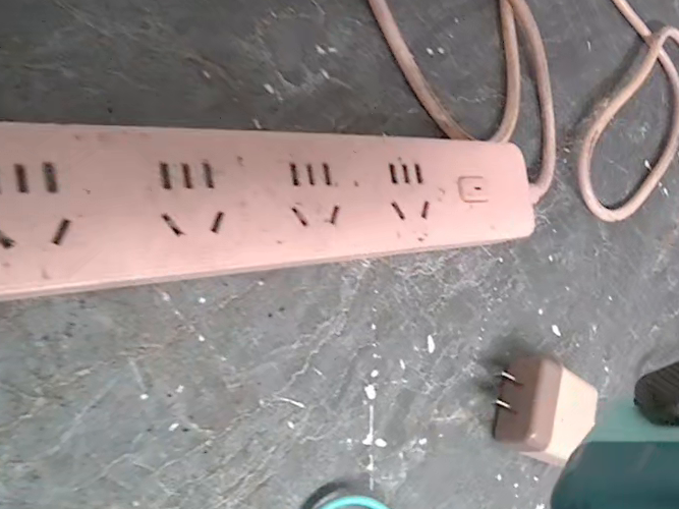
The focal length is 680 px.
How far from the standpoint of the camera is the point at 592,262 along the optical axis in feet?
1.26

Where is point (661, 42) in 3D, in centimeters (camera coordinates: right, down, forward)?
(22.3, -14.4, 44.8)

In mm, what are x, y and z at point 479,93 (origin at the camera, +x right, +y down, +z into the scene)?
(74, -80, 360)

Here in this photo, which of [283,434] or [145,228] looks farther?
[283,434]

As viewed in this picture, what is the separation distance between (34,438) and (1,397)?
0.046 ft

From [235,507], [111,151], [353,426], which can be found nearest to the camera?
[111,151]

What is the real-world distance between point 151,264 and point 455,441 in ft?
0.49

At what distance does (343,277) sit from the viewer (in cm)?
30.1

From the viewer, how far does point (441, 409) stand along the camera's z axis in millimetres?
314

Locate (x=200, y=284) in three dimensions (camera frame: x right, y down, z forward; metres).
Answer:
(-0.043, 0.010, 0.274)

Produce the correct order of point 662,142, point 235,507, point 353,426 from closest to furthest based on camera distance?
point 235,507
point 353,426
point 662,142

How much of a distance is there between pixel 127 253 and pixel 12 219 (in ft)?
0.09

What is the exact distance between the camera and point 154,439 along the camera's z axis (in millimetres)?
257

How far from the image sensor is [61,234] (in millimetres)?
230

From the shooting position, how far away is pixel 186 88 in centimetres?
28.5

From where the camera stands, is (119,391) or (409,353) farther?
(409,353)

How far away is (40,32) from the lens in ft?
0.87

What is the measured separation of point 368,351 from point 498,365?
0.07m

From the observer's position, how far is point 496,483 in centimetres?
32.2

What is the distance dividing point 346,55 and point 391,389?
5.45 inches

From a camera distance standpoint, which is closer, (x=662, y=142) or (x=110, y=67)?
(x=110, y=67)

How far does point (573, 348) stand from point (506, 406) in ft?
0.23

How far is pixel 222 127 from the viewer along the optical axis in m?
0.29
